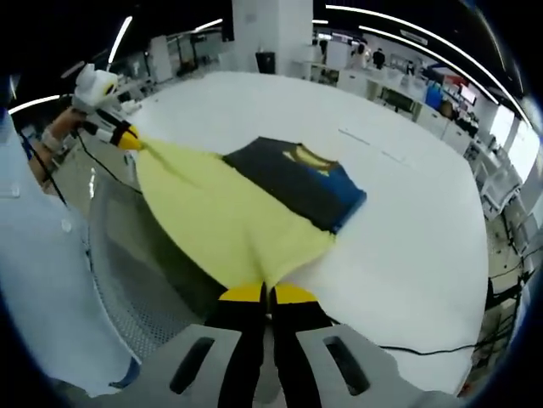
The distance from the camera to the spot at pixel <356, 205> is 34 cm.
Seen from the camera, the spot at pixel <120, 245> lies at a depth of 29 cm.
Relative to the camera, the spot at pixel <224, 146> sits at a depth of 50 cm.
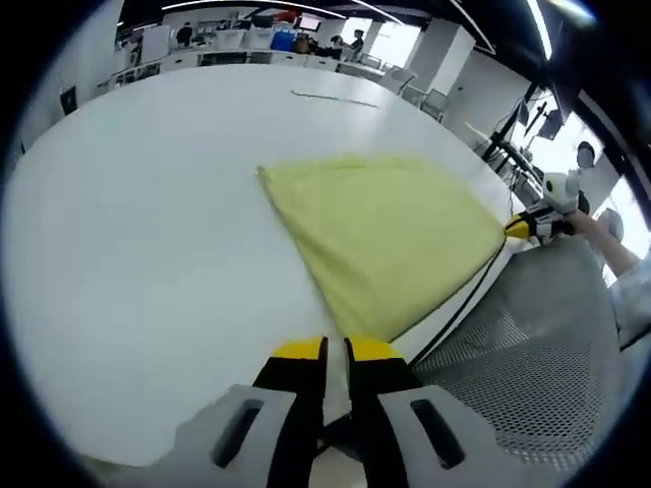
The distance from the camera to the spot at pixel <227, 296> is 14 cm.
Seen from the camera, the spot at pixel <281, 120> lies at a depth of 32 cm.
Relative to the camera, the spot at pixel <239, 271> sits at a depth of 15 cm.
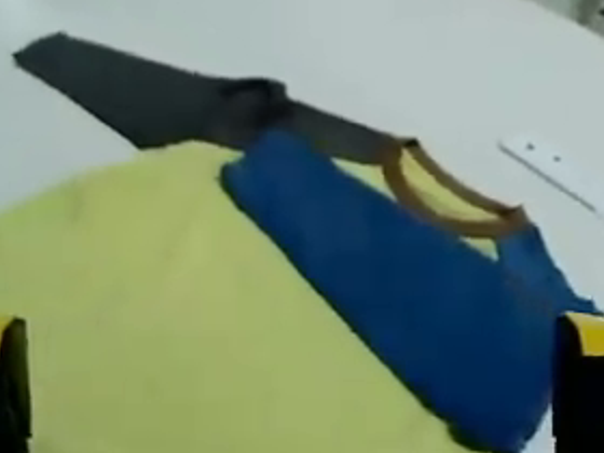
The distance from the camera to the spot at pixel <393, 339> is 28 cm.
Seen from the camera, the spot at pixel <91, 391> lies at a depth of 23 cm.
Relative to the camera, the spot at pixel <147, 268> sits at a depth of 29 cm.
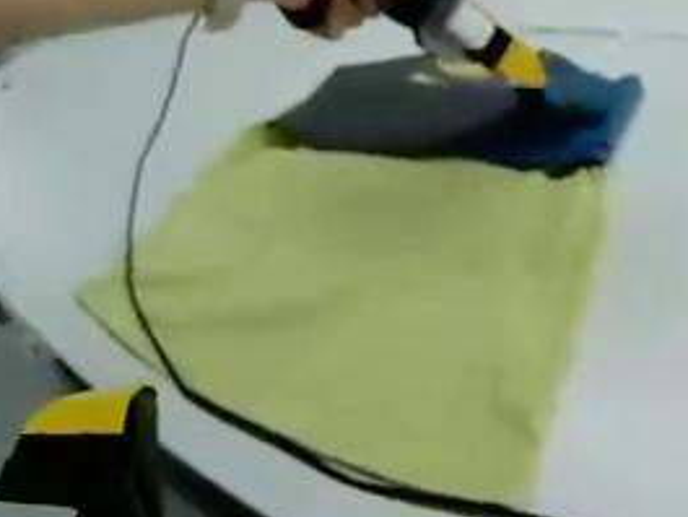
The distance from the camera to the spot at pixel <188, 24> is 103 cm.
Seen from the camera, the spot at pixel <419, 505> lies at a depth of 24 cm.
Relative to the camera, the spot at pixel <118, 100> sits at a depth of 79 cm.
